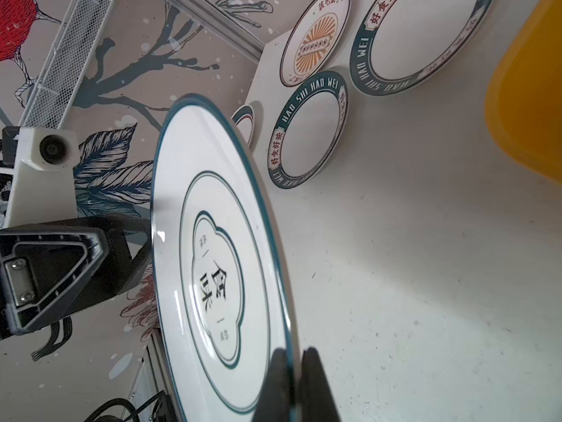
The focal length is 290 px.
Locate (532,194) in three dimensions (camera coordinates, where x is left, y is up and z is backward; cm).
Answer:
(-18.1, 1.1, -20.2)

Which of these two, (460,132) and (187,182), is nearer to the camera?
(187,182)

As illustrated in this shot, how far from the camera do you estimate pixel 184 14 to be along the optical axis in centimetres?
68.7

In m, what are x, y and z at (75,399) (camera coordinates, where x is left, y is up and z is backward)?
(0.468, -0.402, -0.725)

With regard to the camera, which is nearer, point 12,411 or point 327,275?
point 327,275

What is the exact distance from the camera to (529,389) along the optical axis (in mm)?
180

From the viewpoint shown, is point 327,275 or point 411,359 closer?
point 411,359

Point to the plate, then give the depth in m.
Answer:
(223, 271), 0.165 m

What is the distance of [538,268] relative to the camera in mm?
190

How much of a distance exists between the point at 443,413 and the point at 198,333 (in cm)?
18.3

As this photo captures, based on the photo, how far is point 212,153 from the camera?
0.143 meters

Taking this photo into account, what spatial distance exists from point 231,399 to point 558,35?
27.8 centimetres

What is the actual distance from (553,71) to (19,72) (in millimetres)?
799

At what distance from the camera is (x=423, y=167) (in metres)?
0.279

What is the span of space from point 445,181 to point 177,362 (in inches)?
10.04

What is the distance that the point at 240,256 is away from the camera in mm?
145

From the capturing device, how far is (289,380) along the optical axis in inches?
3.28

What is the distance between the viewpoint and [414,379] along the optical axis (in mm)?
238
